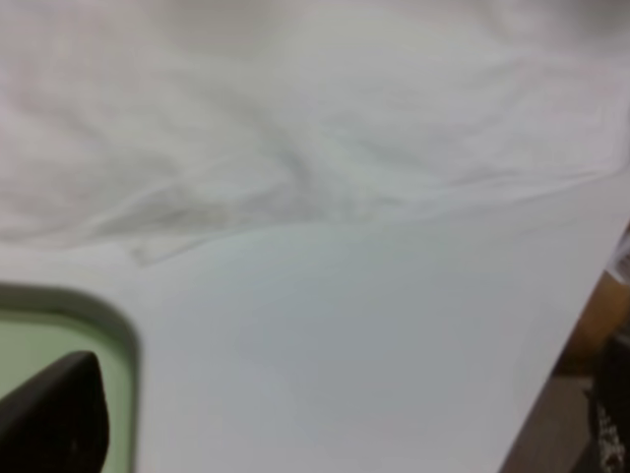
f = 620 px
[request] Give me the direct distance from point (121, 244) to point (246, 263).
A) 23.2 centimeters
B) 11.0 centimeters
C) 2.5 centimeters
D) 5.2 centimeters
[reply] D) 5.2 centimeters
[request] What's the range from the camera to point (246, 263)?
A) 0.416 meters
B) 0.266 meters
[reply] B) 0.266 meters
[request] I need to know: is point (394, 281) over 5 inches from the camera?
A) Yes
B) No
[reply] A) Yes
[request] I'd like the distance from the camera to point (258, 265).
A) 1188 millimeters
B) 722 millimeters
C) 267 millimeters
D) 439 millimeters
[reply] C) 267 millimeters
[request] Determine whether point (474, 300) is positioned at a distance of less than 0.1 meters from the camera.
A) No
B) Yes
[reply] A) No
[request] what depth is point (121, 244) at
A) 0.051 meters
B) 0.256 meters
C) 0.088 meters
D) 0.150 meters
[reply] B) 0.256 meters
